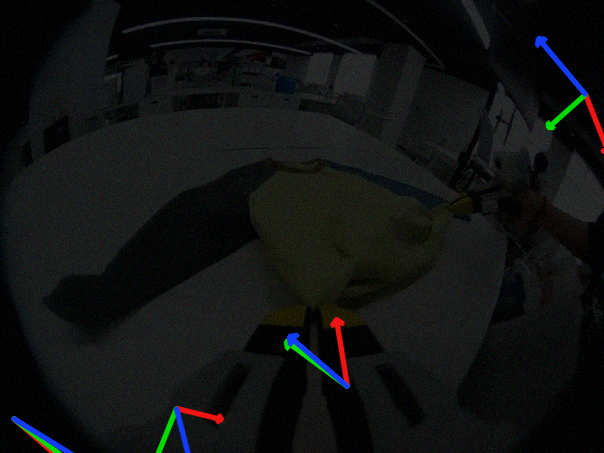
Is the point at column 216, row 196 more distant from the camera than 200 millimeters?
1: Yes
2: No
1
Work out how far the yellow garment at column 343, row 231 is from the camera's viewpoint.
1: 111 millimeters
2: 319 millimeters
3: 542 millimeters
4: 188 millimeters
4
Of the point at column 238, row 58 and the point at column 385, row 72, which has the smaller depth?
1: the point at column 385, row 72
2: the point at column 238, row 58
1
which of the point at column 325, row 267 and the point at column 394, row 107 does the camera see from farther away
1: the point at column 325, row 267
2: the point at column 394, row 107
2
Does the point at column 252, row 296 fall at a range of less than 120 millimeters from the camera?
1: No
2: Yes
1
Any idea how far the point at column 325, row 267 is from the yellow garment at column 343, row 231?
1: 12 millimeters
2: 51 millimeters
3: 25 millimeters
2
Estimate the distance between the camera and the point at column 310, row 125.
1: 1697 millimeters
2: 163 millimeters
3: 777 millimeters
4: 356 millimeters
3
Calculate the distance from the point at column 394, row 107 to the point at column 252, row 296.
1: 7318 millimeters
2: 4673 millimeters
2
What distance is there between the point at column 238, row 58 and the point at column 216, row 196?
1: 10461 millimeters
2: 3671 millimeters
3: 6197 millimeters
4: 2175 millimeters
3
